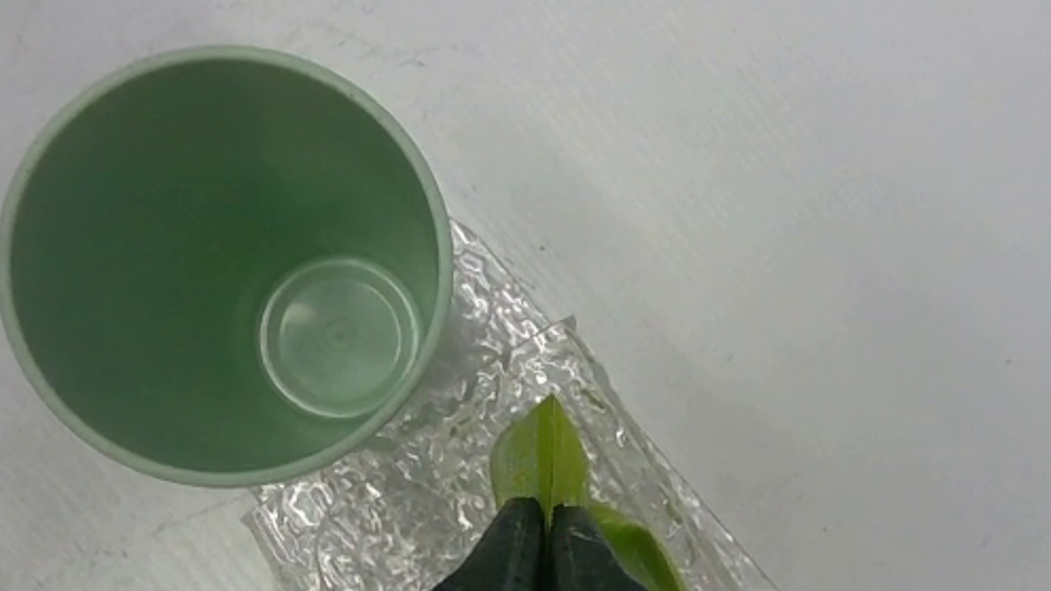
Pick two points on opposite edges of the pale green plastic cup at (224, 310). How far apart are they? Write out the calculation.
Real span ≈ 8.6 cm
Endpoints: (224, 47), (224, 486)
Span in pixels = 486 − 47 = 439 px
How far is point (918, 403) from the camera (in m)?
0.308
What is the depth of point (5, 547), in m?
0.285
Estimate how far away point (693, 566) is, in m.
0.300
